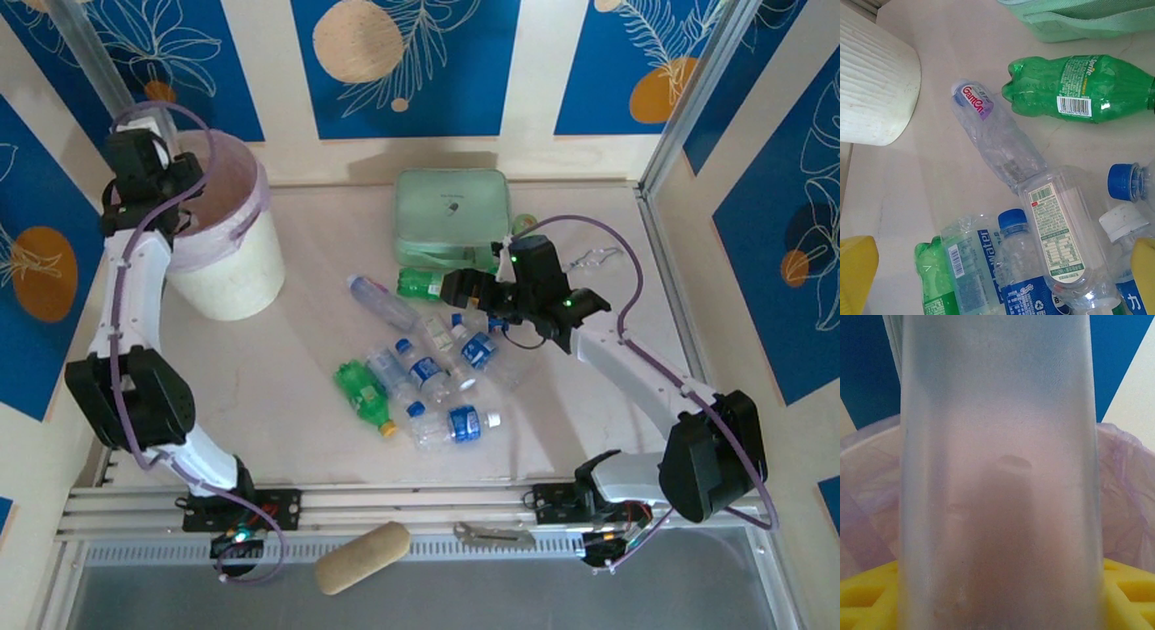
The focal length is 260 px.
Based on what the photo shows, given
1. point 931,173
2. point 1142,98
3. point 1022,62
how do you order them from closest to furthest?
point 1142,98 → point 1022,62 → point 931,173

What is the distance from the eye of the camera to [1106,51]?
0.860 ft

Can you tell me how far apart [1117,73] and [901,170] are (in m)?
0.401

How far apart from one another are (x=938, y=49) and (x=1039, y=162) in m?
0.321

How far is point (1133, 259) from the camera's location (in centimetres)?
9.3

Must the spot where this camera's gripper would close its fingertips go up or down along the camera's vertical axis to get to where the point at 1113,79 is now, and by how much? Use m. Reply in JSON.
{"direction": "up", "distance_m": 0.096}

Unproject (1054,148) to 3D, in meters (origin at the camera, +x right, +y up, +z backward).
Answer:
(0.063, 0.010, -0.284)

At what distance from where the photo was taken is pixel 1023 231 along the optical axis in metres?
0.255

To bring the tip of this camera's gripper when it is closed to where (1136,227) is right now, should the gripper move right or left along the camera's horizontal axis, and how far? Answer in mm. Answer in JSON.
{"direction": "right", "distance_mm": 98}

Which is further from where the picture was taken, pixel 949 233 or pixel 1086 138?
pixel 949 233

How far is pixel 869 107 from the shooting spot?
0.423 metres

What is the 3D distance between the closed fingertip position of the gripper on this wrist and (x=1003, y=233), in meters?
0.182

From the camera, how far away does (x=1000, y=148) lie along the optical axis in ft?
0.882

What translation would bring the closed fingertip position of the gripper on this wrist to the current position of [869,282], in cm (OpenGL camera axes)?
(-4.8, -1.1, 0.3)

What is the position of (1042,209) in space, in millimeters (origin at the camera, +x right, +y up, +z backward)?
(38, -44, -216)

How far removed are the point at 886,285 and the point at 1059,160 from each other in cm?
38.9

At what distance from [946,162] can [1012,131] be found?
6.31 inches

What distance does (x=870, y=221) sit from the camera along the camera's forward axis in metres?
0.530

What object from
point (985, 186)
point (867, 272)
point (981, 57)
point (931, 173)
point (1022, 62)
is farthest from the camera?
point (931, 173)

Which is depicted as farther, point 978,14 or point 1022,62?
point 978,14

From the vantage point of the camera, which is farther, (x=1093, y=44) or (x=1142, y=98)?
(x=1093, y=44)

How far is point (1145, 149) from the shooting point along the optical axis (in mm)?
226

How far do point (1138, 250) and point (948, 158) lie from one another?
1.102ft

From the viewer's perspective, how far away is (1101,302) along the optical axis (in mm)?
189

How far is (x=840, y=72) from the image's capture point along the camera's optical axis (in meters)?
0.372

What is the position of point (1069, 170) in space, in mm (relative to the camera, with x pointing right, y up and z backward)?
(59, -11, -213)

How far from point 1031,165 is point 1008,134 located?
0.144 feet
